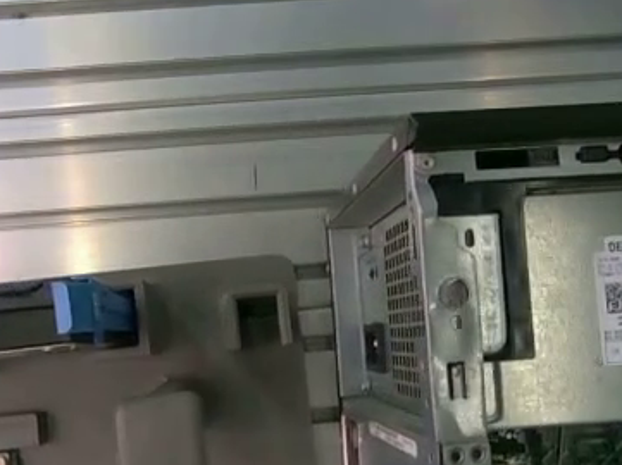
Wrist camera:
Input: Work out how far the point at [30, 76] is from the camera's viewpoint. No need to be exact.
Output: I'd say 15 in.
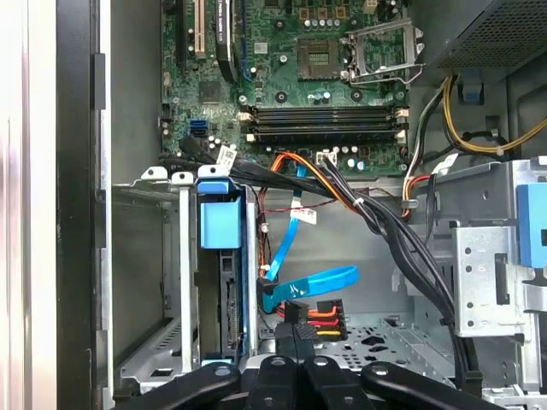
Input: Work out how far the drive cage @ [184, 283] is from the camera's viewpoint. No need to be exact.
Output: I'd say 8 in.
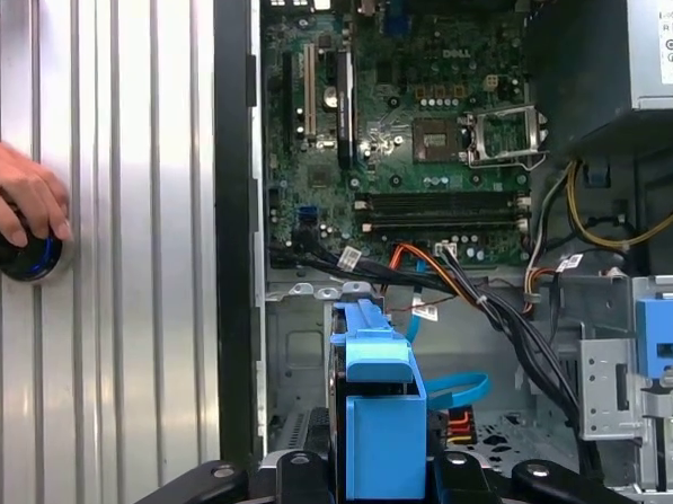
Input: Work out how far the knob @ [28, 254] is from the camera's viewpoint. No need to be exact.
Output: I'd say 16 in.
